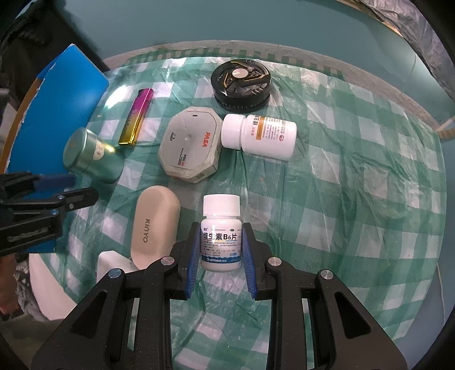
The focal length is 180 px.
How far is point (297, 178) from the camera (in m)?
0.138
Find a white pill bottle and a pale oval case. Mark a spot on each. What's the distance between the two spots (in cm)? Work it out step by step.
White pill bottle: pixel (221, 226), depth ~ 10.4 cm
Pale oval case: pixel (157, 215), depth ~ 12.6 cm
Difference in the image plane ~ 4.9 cm
Depth difference = 12.6 - 10.4 = 2.2 cm
Straight-line distance = sqrt(difference in the image plane**2 + depth difference**2) = sqrt(4.9**2 + 2.2**2) = 5.4 cm
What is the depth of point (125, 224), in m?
0.157
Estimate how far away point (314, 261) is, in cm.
12.0
